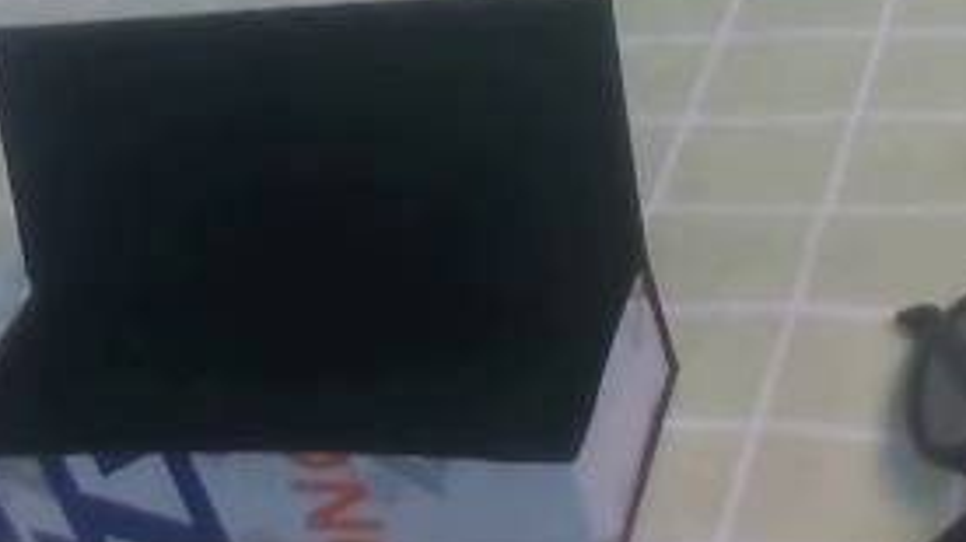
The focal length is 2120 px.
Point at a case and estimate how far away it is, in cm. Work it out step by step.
Pixel: (313, 271)
Edges: (24, 266), (654, 285)
Size in the image = sqrt((654 - 24)**2 + (285 - 266)**2) = 630 px
Physical size ~ 16.2 cm
Distance = focal length * physical size / size in the image = 2120 * 16.2 / 630 = 54.5 cm
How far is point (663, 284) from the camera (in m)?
0.553
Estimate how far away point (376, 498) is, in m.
0.476
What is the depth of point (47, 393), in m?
0.514
